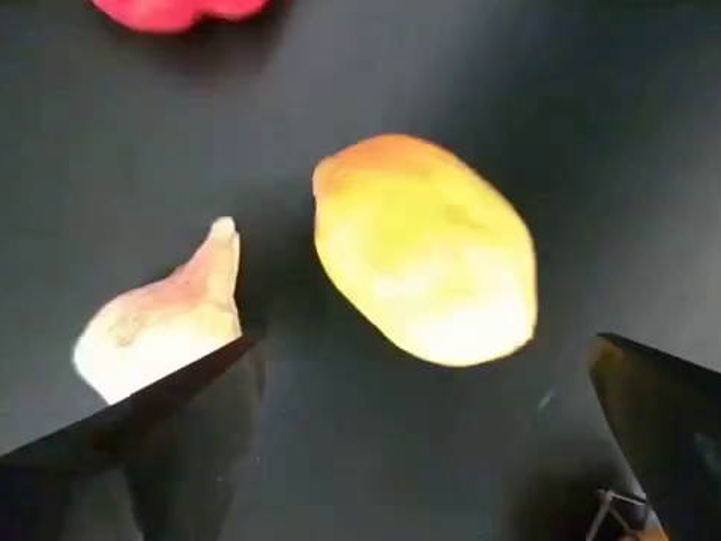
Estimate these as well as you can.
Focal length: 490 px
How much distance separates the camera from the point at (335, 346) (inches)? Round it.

The depth is 7 in.

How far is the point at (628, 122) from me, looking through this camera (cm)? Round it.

About 20 cm.

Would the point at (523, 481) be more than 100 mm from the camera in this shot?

Yes.

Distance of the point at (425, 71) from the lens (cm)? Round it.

I'd estimate 18 cm.

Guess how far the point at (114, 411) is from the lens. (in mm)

Somewhere near 70 mm.

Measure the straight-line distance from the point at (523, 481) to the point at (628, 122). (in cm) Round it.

Somewhere around 16 cm.

